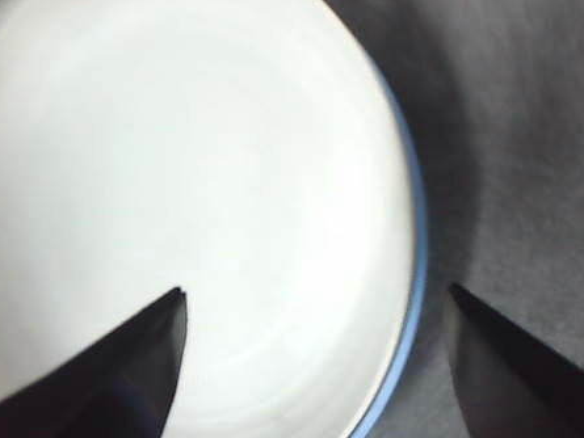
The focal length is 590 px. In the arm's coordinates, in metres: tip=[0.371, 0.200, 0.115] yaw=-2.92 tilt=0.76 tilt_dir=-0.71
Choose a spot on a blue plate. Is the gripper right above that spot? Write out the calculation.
Blue plate: at (414, 245)
Going straight down, the gripper lands at: (405, 303)
Offset right in the image ≈ 0.004 m
Offset up in the image ≈ 0.016 m
Image right, in the arm's axes = (cos(yaw), sin(yaw)) = (cos(-2.92), sin(-2.92)) = (-0.976, -0.220)
Image up, in the arm's axes = (-sin(yaw), cos(yaw)) = (0.220, -0.976)
Move = offset right · image right + offset up · image up = 0.004 · (-0.976, -0.220) + 0.016 · (0.220, -0.976) = (0.000, -0.016) m
New position = tip + move = (0.371, 0.200) + (0.000, -0.016) = (0.371, 0.184) m
Length of the move = √(0.000² + (-0.016)²) = 0.016 m
Lined up (within 0.02 m)? 0.016 < 0.02, so yes
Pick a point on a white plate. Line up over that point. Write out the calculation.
White plate: at (159, 192)
Going straight down, the gripper lands at: (405, 303)
Offset right in the image ≈ -0.106 m
Offset up in the image ≈ 0.041 m
Image right, in the arm's axes = (cos(yaw), sin(yaw)) = (cos(-2.92), sin(-2.92)) = (-0.976, -0.220)
Image up, in the arm's axes = (-sin(yaw), cos(yaw)) = (0.220, -0.976)
Move = offset right · image right + offset up · image up = -0.106 · (-0.976, -0.220) + 0.041 · (0.220, -0.976) = (0.112, -0.017) m
New position = tip + move = (0.371, 0.200) + (0.112, -0.017) = (0.483, 0.183) m
Length of the move = √(0.112² + (-0.017)²) = 0.113 m
Lined up already (within 0.02 m)? 0.113 ≥ 0.02, so no
